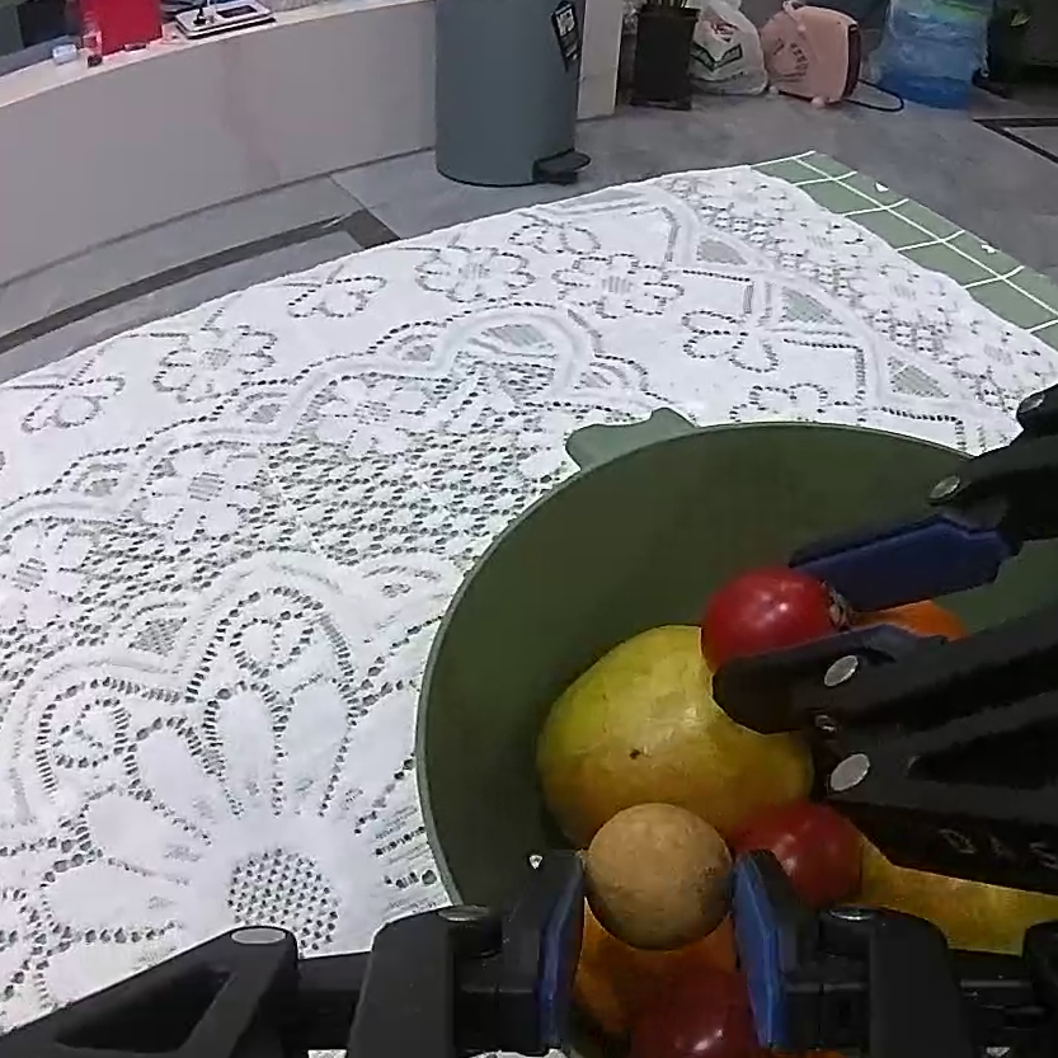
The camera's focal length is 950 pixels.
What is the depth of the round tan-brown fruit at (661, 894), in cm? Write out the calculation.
Actual size ≈ 2.4 cm
Edges: (648, 804), (670, 950)
Apparent size = √((670 − 648)² + (950 − 804)²) = 148 px
Depth = focal length × actual size / apparent size = 950 × 2.4 / 148 = 15.4 cm
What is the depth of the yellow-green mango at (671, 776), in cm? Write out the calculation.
Actual size ≈ 5.2 cm
Edges: (581, 674), (724, 836)
Apparent size = √((724 − 581)² + (836 − 674)²) = 216 px
Depth = focal length × actual size / apparent size = 950 × 5.2 / 216 = 22.9 cm
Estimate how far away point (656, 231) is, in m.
0.50
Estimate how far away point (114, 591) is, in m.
0.29
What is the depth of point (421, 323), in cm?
41.8
